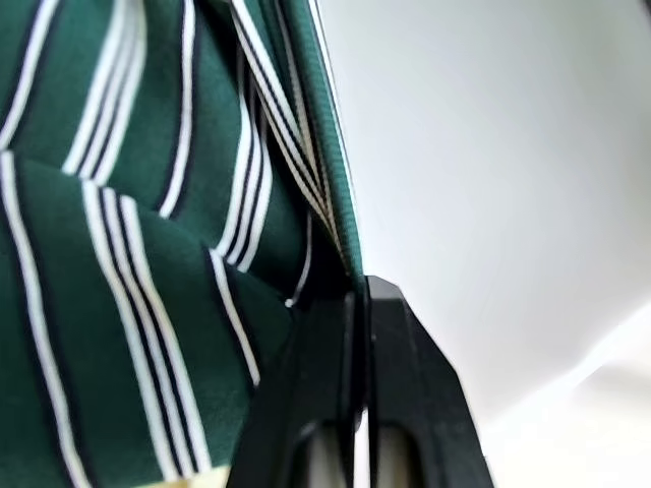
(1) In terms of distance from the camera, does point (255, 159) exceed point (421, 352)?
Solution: Yes
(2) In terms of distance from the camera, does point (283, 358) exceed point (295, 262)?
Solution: No
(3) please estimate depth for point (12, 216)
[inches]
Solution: About 3.2 inches
